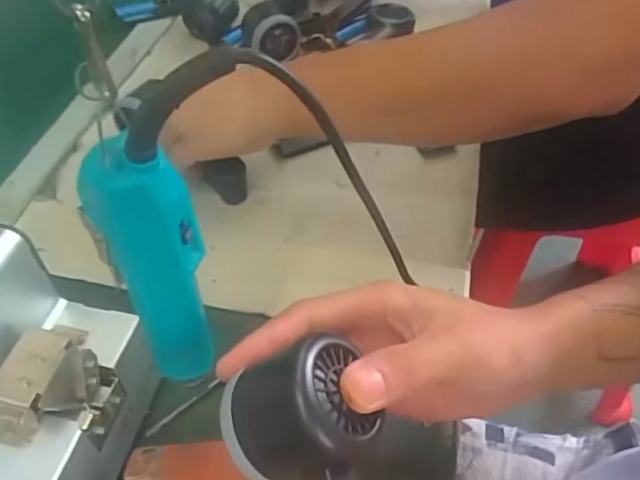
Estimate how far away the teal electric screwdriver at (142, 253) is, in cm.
27.8
